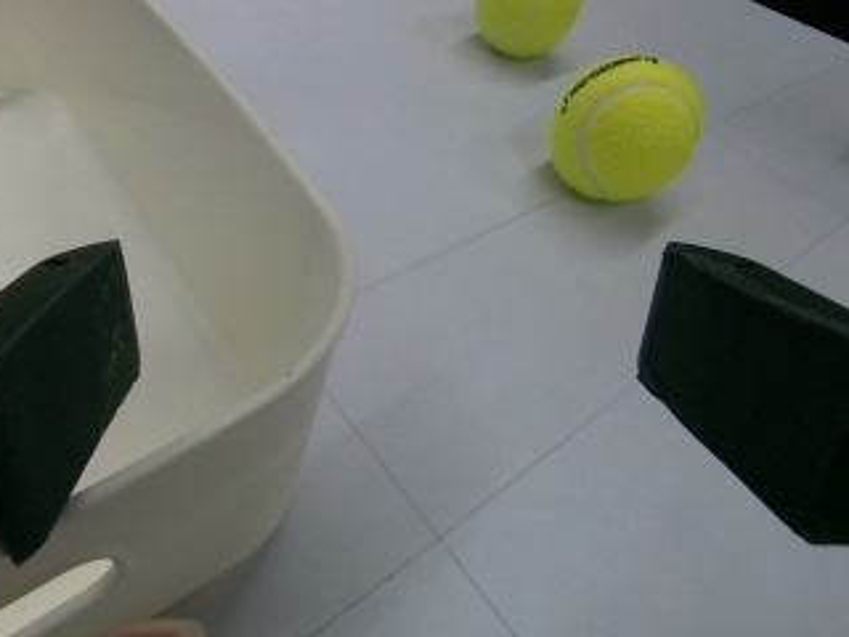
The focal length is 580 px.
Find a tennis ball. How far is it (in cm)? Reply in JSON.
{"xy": [627, 112], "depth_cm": 24.6}
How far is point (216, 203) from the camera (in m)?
0.169
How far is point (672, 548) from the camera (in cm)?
18.0
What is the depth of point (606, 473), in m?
0.193
